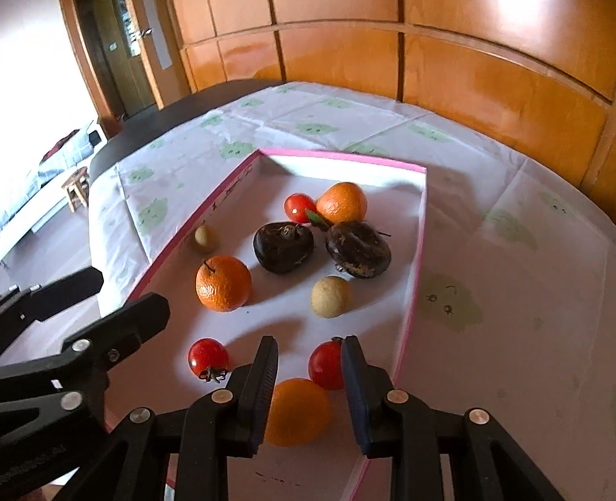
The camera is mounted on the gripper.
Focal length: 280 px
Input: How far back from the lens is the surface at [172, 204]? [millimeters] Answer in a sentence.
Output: The distance from the camera to the surface at [172, 204] is 300 millimeters.
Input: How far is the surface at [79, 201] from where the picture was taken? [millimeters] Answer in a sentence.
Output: Looking through the camera, the surface at [79, 201] is about 1440 millimeters away.
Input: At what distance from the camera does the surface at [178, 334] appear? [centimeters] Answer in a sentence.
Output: The z-distance from the camera to the surface at [178, 334] is 18.0 centimeters.
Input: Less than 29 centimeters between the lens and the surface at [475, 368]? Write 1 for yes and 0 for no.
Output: 1
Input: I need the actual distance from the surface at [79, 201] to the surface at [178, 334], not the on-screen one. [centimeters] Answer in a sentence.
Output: The actual distance between the surface at [79, 201] and the surface at [178, 334] is close to 202.9 centimeters.
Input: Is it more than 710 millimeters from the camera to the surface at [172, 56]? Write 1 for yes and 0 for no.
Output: 1
